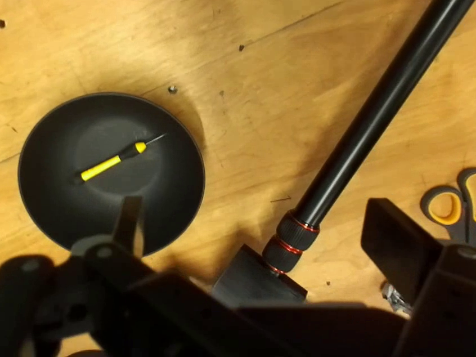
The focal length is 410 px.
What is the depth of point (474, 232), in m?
0.464
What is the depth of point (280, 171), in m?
0.451
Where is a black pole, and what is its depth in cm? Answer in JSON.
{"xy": [296, 232], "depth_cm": 39.8}
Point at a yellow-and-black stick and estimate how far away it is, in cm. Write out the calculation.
Location: (137, 149)
Endpoints: (81, 178), (165, 133)
Apparent size = sqrt((165 - 81)**2 + (178 - 133)**2) = 95 px
True size ~ 10.1 cm
Distance = focal length * true size / apparent size = 410 * 10.1 / 95 = 43.6 cm
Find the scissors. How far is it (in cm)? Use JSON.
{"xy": [464, 222], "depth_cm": 46.0}
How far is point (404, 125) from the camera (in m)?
0.433
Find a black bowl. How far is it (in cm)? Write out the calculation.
Location: (99, 122)
Endpoints: (18, 166), (204, 178)
Apparent size = sqrt((204 - 18)**2 + (178 - 166)**2) = 186 px
True size ~ 17.4 cm
Distance = focal length * true size / apparent size = 410 * 17.4 / 186 = 38.4 cm
